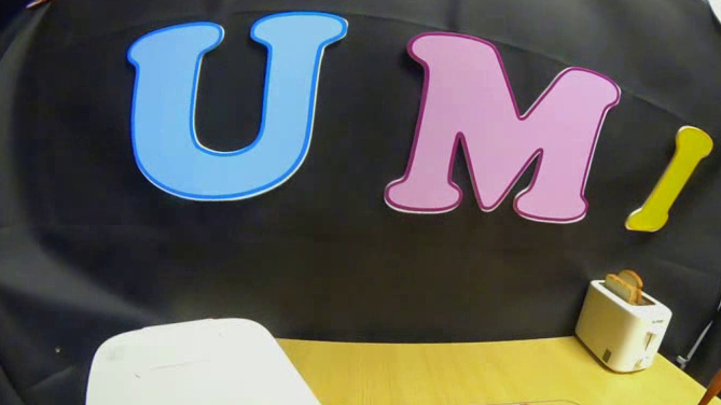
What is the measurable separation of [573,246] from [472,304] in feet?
0.768

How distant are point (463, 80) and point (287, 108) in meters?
0.244

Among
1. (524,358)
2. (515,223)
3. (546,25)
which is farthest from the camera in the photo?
(524,358)

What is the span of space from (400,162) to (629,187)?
0.424m

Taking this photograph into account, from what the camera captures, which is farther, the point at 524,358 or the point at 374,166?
the point at 524,358

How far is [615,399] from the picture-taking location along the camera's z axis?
39.8 cm

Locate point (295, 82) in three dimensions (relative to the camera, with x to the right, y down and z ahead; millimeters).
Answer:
(-95, -188, 447)

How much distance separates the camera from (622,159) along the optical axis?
18.60 inches

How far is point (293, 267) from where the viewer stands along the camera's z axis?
56.1 cm

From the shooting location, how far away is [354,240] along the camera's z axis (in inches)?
21.39

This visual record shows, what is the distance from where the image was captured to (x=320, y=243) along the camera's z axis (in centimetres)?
54.4

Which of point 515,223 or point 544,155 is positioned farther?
point 515,223

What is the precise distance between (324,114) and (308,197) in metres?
0.139

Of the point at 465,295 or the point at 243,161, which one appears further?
the point at 465,295

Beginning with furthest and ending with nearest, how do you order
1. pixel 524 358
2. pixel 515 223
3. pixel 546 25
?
pixel 524 358, pixel 515 223, pixel 546 25

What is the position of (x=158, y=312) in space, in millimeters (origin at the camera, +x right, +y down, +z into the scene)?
(-437, 230, 603)

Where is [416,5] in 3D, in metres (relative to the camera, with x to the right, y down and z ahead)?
(0.057, -0.319, 0.411)

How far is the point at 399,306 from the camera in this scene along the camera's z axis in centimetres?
60.1

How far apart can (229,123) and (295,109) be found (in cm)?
9.9

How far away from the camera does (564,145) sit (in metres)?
0.470

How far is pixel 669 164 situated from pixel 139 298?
3.574 ft

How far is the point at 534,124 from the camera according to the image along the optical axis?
46.0cm

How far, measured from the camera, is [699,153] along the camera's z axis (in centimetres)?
43.3
